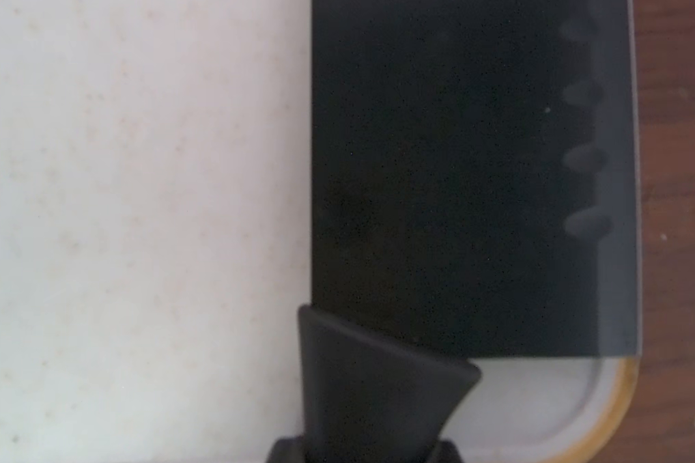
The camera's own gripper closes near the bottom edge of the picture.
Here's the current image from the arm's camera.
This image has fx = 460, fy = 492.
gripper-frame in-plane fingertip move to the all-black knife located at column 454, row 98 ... Right 2.3cm; up 6.0cm.
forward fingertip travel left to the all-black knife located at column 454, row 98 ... 3.3cm.
